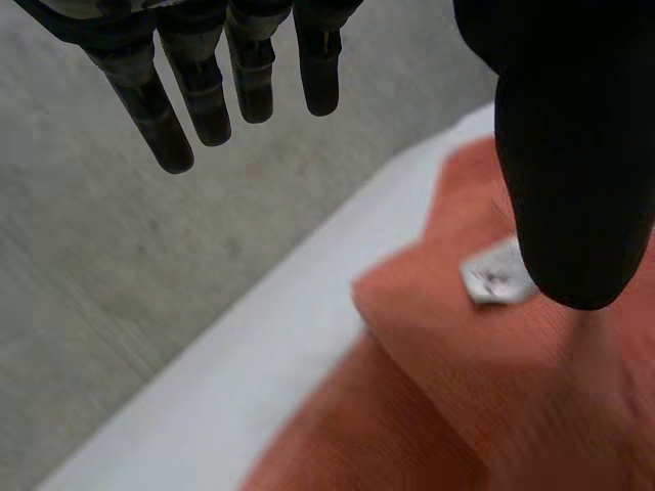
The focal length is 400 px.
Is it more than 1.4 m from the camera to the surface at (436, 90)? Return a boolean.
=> False
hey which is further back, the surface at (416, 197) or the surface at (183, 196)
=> The surface at (183, 196).
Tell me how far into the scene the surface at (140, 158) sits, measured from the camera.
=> 0.591 m.
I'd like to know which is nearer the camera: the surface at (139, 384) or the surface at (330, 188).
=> The surface at (139, 384).
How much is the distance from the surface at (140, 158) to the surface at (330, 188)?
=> 0.339 m.
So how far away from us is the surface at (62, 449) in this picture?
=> 0.487 m.
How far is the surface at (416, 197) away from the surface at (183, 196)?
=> 0.352 m.
